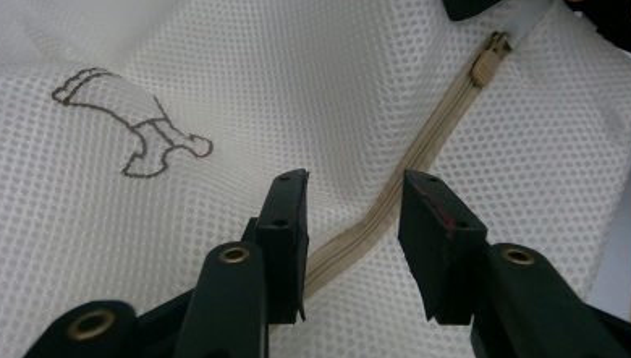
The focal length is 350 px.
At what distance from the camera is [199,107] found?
21.0 cm

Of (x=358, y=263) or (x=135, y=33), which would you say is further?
(x=135, y=33)

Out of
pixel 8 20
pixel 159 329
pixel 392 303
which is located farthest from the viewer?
pixel 8 20

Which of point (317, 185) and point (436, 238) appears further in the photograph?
point (317, 185)

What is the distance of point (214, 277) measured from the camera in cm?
6.3

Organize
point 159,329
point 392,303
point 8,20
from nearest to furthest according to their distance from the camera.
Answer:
point 159,329, point 392,303, point 8,20

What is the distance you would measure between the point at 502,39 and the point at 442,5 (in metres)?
0.04

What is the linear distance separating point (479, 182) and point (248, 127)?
0.13 metres

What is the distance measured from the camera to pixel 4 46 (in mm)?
208

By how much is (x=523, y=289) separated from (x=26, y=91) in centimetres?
22.1

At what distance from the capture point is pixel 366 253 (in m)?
0.17

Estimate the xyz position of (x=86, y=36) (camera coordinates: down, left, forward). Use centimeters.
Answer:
(-9.1, 14.6, 22.5)

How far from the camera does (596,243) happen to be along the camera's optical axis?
15.1cm

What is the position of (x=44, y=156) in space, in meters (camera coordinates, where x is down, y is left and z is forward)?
(-0.010, 0.123, 0.160)

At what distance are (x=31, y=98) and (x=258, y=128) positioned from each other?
0.11 meters

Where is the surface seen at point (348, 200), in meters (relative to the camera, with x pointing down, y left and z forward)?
(0.011, -0.017, 0.180)

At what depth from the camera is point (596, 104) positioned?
167mm

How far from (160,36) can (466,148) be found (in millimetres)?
199

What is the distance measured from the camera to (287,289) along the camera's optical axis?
77 millimetres

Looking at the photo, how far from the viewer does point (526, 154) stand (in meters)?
0.16

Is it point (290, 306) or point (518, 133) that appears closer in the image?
point (290, 306)

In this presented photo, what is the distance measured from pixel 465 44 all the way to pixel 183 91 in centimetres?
16.0

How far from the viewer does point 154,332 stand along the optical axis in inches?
2.40
